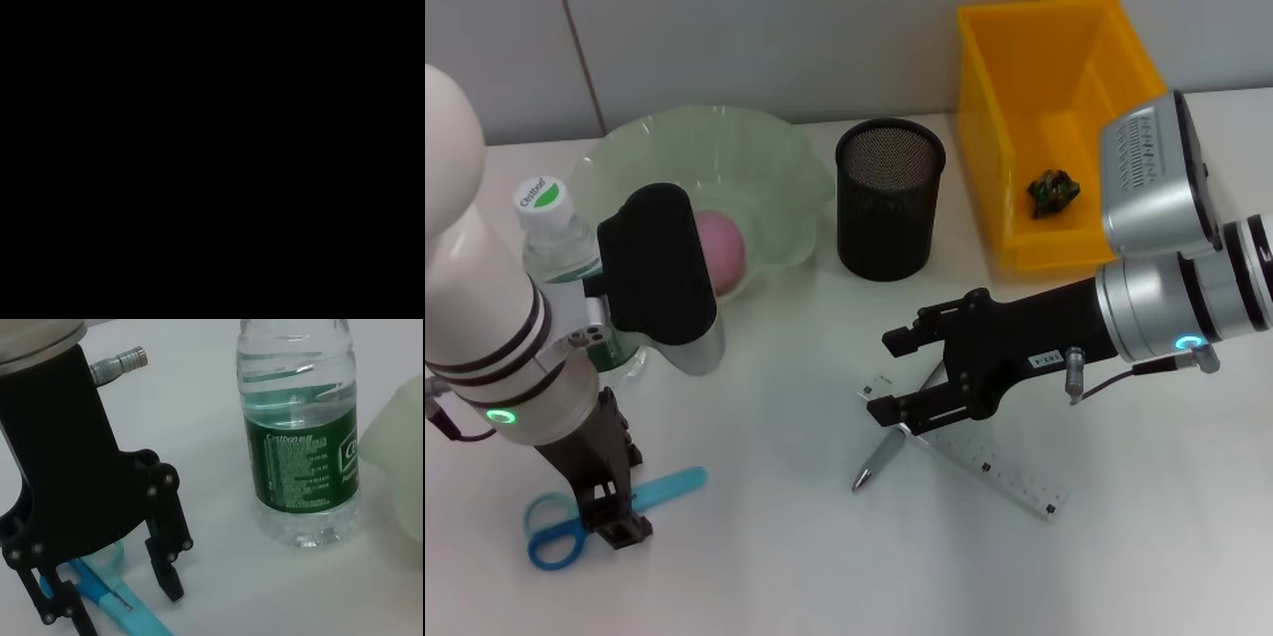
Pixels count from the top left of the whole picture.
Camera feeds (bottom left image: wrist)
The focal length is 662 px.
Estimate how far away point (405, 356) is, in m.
0.549
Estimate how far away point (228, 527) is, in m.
0.404
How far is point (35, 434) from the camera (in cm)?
26.0
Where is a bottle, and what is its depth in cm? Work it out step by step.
Position in the image: (300, 394)
Opposite edges: (236, 380), (355, 374)
Size in pixels = √((355 - 236)² + (380 - 374)²) = 119 px
Physical size ≈ 5.8 cm
Distance = focal length · physical size / size in pixels = 662 · 5.8 / 119 = 32.3 cm
